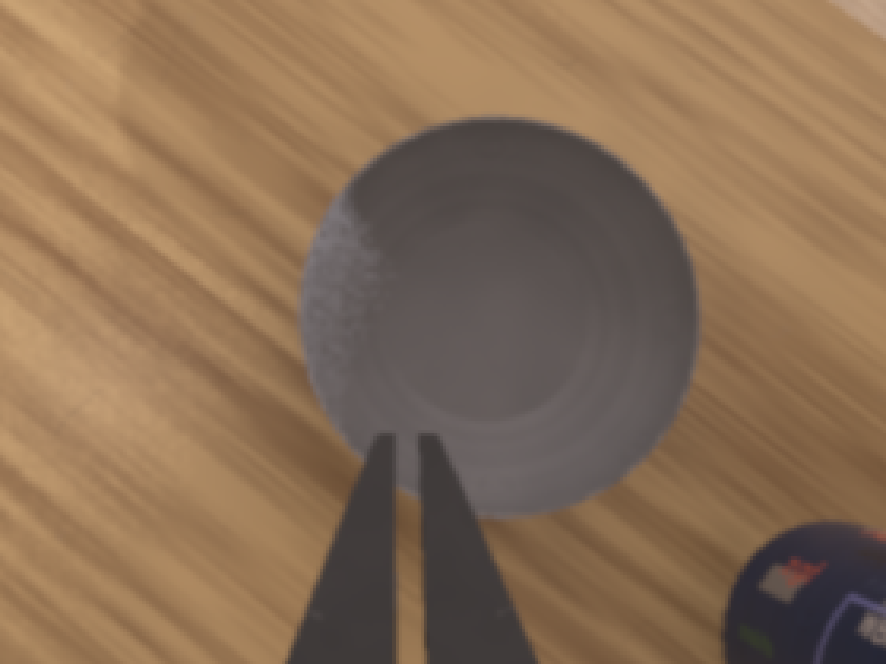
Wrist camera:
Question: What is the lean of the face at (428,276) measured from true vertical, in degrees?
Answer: 90

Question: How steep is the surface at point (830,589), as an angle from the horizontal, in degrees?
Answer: 90

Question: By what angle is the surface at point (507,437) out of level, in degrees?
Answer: 37

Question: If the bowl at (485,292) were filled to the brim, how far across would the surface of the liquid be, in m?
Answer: 0.11

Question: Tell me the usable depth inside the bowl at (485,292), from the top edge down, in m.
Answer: 0.03

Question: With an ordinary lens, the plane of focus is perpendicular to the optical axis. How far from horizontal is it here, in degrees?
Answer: 6

